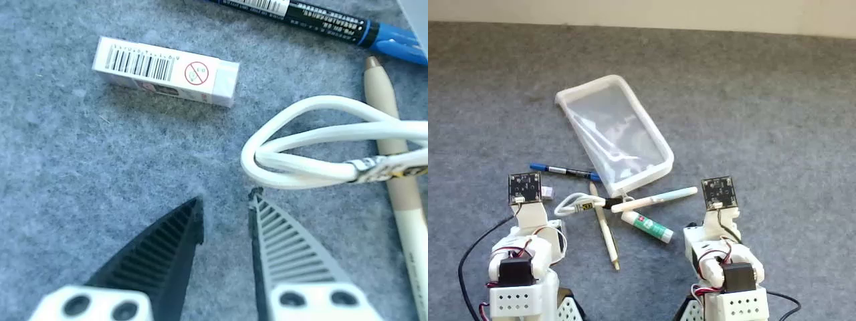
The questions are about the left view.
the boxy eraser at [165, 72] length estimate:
2in
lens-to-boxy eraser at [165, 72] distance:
5in
